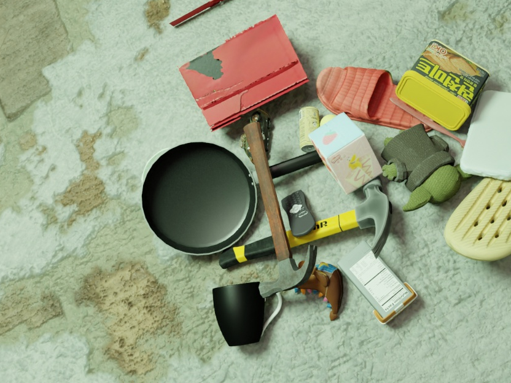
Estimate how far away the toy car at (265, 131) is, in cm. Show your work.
Edges: (256, 109), (250, 160)
Actual size ~ 9.8 cm
Apparent size = sqrt((256 - 250)**2 + (160 - 109)**2) = 51 px
Focal length ~ 560 px
Distance = focal length * actual size / apparent size = 560 * 9.8 / 51 = 107.6 cm
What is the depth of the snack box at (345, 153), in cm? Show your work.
Edges: (326, 122), (365, 184)
Actual size ~ 12.9 cm
Apparent size = sqrt((365 - 326)**2 + (184 - 122)**2) = 73 px
Distance = focal length * actual size / apparent size = 560 * 12.9 / 73 = 99.0 cm
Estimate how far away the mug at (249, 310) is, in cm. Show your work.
Edges: (213, 307), (281, 307)
Actual size ~ 11.6 cm
Apparent size = 281 - 213 = 68 px
Distance = focal length * actual size / apparent size = 560 * 11.6 / 68 = 95.5 cm
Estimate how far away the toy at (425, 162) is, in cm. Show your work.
Edges: (403, 130), (442, 202)
Actual size ~ 14.1 cm
Apparent size = sqrt((442 - 403)**2 + (202 - 130)**2) = 82 px
Distance = focal length * actual size / apparent size = 560 * 14.1 / 82 = 96.3 cm
